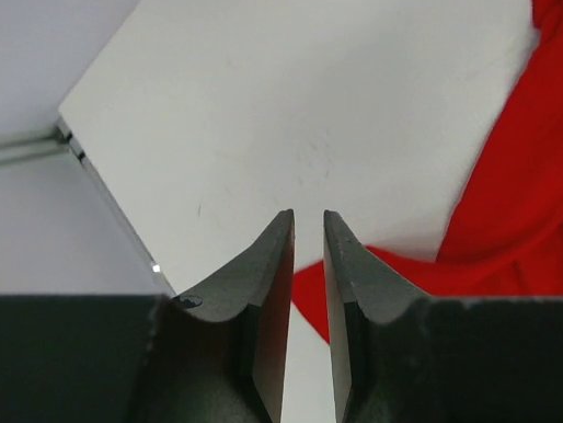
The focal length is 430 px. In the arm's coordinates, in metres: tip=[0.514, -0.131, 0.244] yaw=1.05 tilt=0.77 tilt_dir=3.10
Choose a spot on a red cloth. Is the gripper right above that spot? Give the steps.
Red cloth: pixel (555, 216)
Where the gripper would land: (425, 136)
Gap right in the image ≈ 0.100 m
Gap up in the image ≈ -0.052 m
Image right, in the arm's axes = (cos(yaw), sin(yaw)) = (cos(1.05), sin(1.05)) = (0.498, 0.867)
Image up, in the arm's axes = (-sin(yaw), cos(yaw)) = (-0.867, 0.498)
Move = gap right × image right + gap up × image up = 0.100 × (0.498, 0.867) + (-0.052) × (-0.867, 0.498) = (0.095, 0.061) m
Goal = tip + move = (0.514, -0.131) + (0.095, 0.061) = (0.609, -0.070) m
Distance to move = √(0.095² + 0.061²) = 0.113 m
Lined up (within 0.02 m)? 0.113 ≥ 0.02, so no
